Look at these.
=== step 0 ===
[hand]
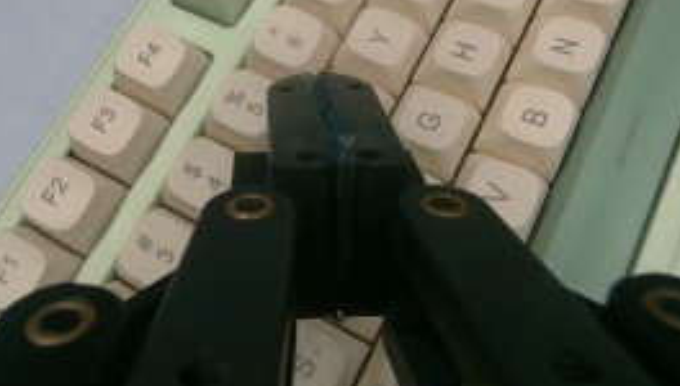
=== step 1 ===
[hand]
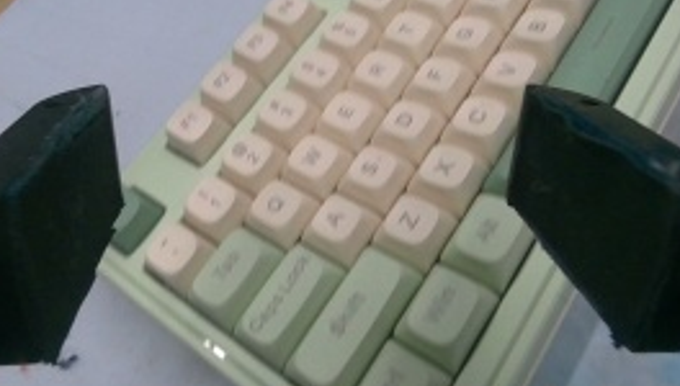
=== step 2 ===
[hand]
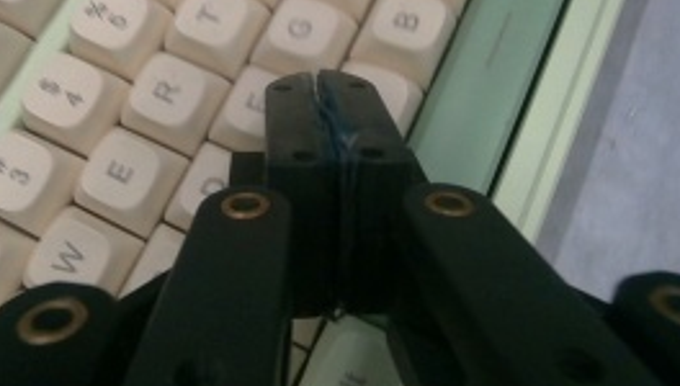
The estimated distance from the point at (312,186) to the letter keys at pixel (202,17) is 0.054 m.
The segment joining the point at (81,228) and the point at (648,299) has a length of 0.090 m.
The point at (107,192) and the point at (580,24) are 0.102 m apart.
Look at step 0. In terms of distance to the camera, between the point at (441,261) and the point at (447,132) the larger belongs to the point at (447,132).
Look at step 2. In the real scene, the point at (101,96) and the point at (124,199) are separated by 0.022 m, point to point.
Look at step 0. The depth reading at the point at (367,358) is 0.112 m.
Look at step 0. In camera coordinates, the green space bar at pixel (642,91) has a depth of 0.121 m.
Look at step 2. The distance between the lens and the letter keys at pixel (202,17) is 0.113 m.
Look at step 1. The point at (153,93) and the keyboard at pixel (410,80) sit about 0.136 m from each other.
